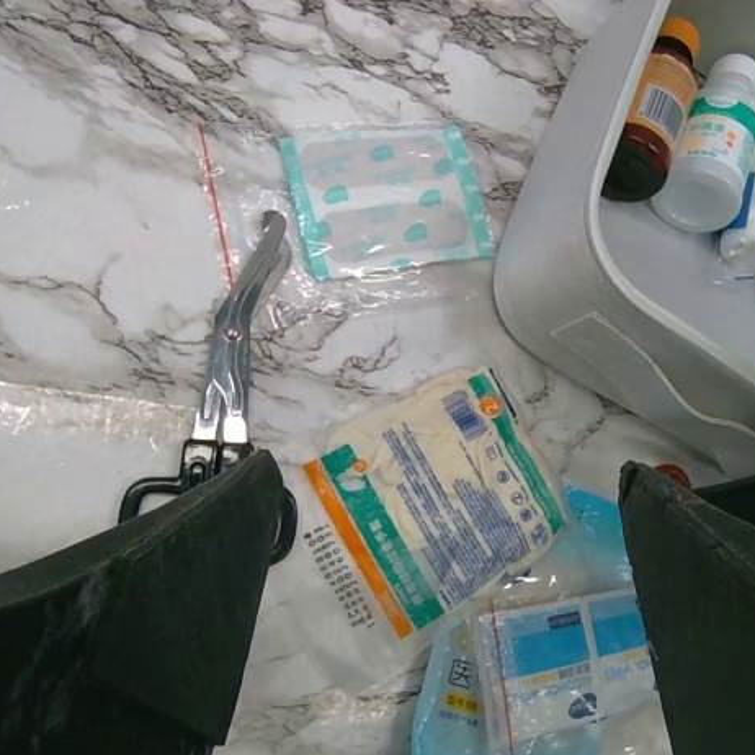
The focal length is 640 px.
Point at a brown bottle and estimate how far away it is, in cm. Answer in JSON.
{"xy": [667, 89], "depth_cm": 30.9}
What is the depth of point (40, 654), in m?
0.07
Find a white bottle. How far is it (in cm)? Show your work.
Position in the image: (700, 200)
Edge pixels: (684, 130), (752, 159)
Apparent size = sqrt((752 - 684)^2 + (159 - 130)^2) = 74 px
Real size: about 3.8 cm
Distance = focal length * real size / apparent size = 640 * 3.8 / 74 = 32.9 cm
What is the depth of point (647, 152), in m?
0.30
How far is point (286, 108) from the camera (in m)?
0.28
